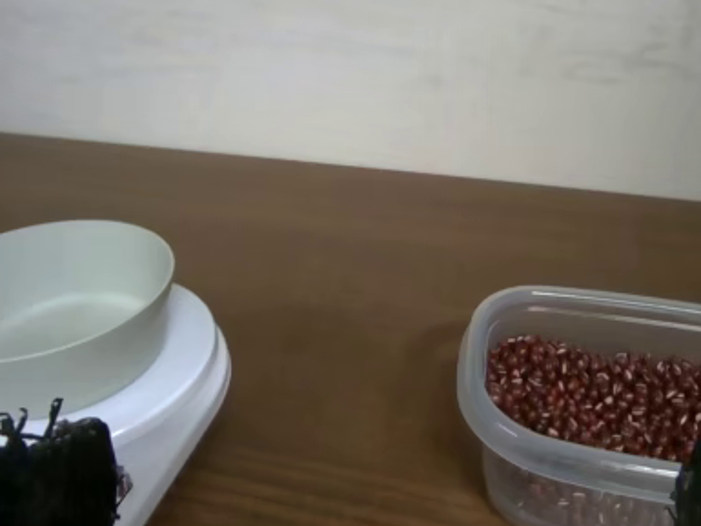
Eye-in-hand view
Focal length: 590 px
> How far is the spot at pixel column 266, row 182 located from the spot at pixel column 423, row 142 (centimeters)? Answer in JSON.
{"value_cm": 16.6}
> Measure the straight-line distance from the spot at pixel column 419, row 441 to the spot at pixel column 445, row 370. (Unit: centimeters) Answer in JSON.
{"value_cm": 5.9}
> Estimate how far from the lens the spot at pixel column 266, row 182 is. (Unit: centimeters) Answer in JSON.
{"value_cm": 60.3}
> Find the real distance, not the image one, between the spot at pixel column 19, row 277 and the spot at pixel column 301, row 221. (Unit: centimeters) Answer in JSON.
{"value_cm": 24.1}
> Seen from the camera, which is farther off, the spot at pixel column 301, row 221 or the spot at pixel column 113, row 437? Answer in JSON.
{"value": "spot at pixel column 301, row 221"}
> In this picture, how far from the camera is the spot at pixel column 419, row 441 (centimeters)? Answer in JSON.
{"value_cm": 31.8}
